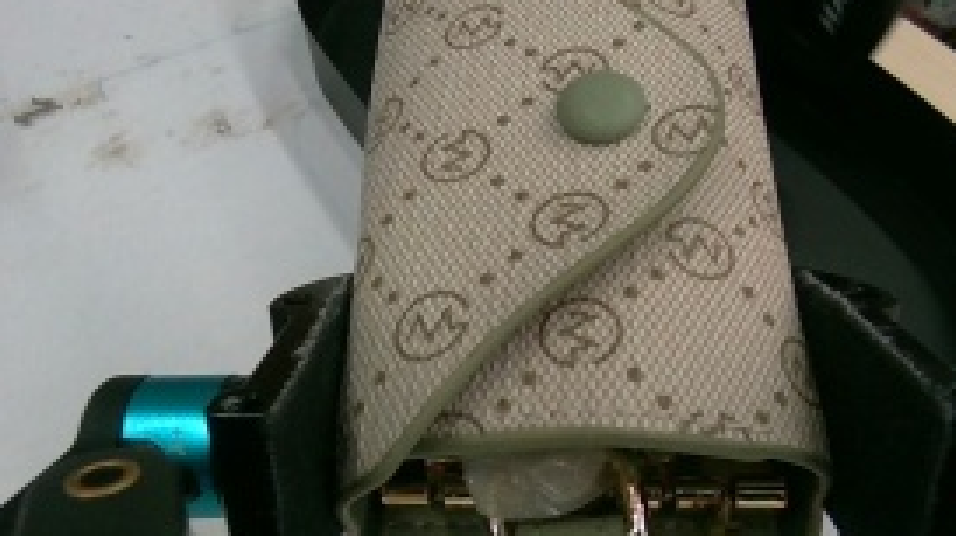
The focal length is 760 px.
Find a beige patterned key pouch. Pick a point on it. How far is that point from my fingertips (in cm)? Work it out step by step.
Where the fingertips would meet: at (573, 415), depth: about 11.2 cm
Beige patterned key pouch: at (583, 422), depth: about 8.7 cm
Ahead = object depth - fingertip depth = 8.7 - 11.2 = -2.5 cm
Right of the fingertips: about -0.1 cm
Down from the fingertips: about -0.1 cm
Straight-line distance = sqrt(ahead^2 + right^2 + down^2) = sqrt((-2.5)^2 + (-0.1)^2 + (-0.1)^2) = 2.5 cm
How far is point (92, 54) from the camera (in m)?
0.305
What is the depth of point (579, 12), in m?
0.122
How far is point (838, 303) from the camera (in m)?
0.096
